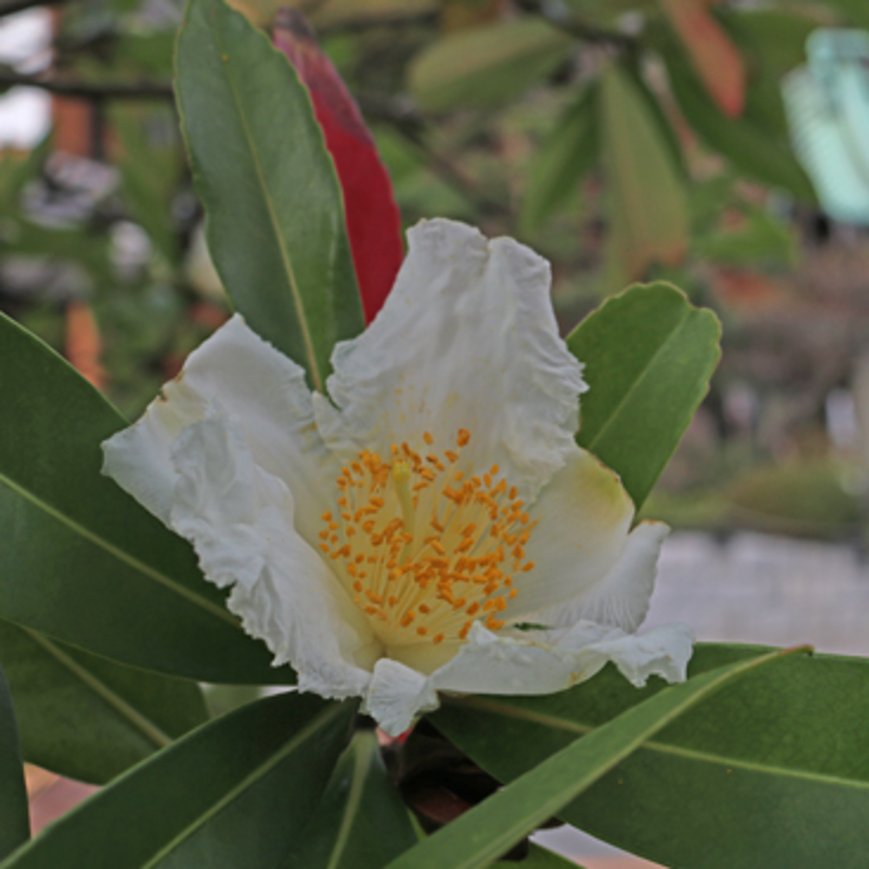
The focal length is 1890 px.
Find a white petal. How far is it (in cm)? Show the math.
Position in the image: (529, 666)
Edge pixels: (368, 694), (694, 640)
Apparent size = √((694 − 368)² + (694 − 640)²) = 330 px
True size ≈ 4.8 cm
Distance from the camera = focal length × true size ÷ apparent size = 1890 × 4.8 ÷ 330 = 27.5 cm
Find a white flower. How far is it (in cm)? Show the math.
Position in the image: (413, 496)
Edge pixels: (166, 387), (687, 628)
Apparent size = √((687 − 166)² + (628 − 387)²) = 574 px
True size ≈ 9.3 cm
Distance from the camera = focal length × true size ÷ apparent size = 1890 × 9.3 ÷ 574 = 30.6 cm
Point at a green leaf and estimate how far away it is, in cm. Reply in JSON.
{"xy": [264, 185], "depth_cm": 31.7}
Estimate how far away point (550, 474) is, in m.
0.312
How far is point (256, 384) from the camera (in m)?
0.299
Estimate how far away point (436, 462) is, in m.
0.317
